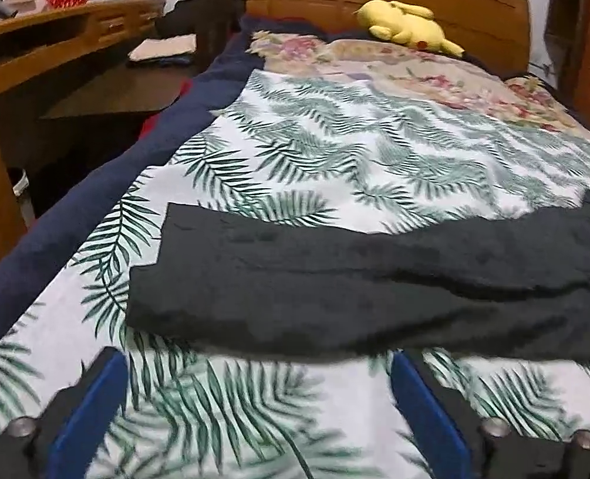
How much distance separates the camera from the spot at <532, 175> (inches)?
20.8 in
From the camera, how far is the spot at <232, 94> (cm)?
66.7 cm
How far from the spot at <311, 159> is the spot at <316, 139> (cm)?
7.0 cm
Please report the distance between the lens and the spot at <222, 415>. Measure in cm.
18.1 cm
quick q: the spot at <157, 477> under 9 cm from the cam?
Nope
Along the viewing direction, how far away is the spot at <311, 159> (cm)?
43.6 cm
